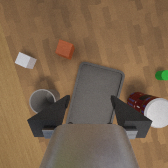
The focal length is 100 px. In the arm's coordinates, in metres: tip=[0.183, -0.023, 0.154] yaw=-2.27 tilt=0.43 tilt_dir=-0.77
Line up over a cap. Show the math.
Cap: at (163, 75)
Going straight down, the gripper lands at: (88, 86)
Offset right in the image ≈ 0.236 m
Offset up in the image ≈ 0.038 m
Image right, in the arm's axes = (cos(yaw), sin(yaw)) = (cos(-2.27), sin(-2.27)) = (-0.644, -0.765)
Image up, in the arm's axes = (-sin(yaw), cos(yaw)) = (0.765, -0.644)
Move = offset right · image right + offset up · image up = 0.236 · (-0.644, -0.765) + 0.038 · (0.765, -0.644) = (-0.123, -0.205) m
Goal = tip + move = (0.183, -0.023) + (-0.123, -0.205) = (0.060, -0.228) m
Distance to move = √((-0.123)² + (-0.205)²) = 0.239 m
Lined up to begin with (within 0.02 m)? 0.239 ≥ 0.02, so no
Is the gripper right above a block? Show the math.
Block: at (25, 61)
Going straight down, the gripper lands at: (88, 86)
Offset right in the image ≈ -0.186 m
Offset up in the image ≈ 0.075 m
Image right, in the arm's axes = (cos(yaw), sin(yaw)) = (cos(-2.27), sin(-2.27)) = (-0.644, -0.765)
Image up, in the arm's axes = (-sin(yaw), cos(yaw)) = (0.765, -0.644)
Move = offset right · image right + offset up · image up = -0.186 · (-0.644, -0.765) + 0.075 · (0.765, -0.644) = (0.177, 0.094) m
Goal = tip + move = (0.183, -0.023) + (0.177, 0.094) = (0.360, 0.071) m
Distance to move = √(0.177² + 0.094²) = 0.200 m
Lined up (within 0.02 m)? 0.200 ≥ 0.02, so no
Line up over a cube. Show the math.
Cube: at (65, 49)
Going straight down, the gripper lands at: (88, 86)
Offset right in the image ≈ -0.069 m
Offset up in the image ≈ 0.109 m
Image right, in the arm's axes = (cos(yaw), sin(yaw)) = (cos(-2.27), sin(-2.27)) = (-0.644, -0.765)
Image up, in the arm's axes = (-sin(yaw), cos(yaw)) = (0.765, -0.644)
Move = offset right · image right + offset up · image up = -0.069 · (-0.644, -0.765) + 0.109 · (0.765, -0.644) = (0.128, -0.017) m
Goal = tip + move = (0.183, -0.023) + (0.128, -0.017) = (0.311, -0.040) m
Distance to move = √(0.128² + (-0.017)²) = 0.129 m
Lined up to begin with (within 0.02 m)? 0.129 ≥ 0.02, so no
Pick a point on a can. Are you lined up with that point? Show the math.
Can: at (152, 108)
Going straight down, the gripper lands at: (88, 86)
Offset right in the image ≈ 0.148 m
Offset up in the image ≈ -0.041 m
Image right, in the arm's axes = (cos(yaw), sin(yaw)) = (cos(-2.27), sin(-2.27)) = (-0.644, -0.765)
Image up, in the arm's axes = (-sin(yaw), cos(yaw)) = (0.765, -0.644)
Move = offset right · image right + offset up · image up = 0.148 · (-0.644, -0.765) + (-0.041) · (0.765, -0.644) = (-0.127, -0.087) m
Goal = tip + move = (0.183, -0.023) + (-0.127, -0.087) = (0.056, -0.110) m
Distance to move = √((-0.127)² + (-0.087)²) = 0.154 m
Lined up (within 0.02 m)? 0.154 ≥ 0.02, so no
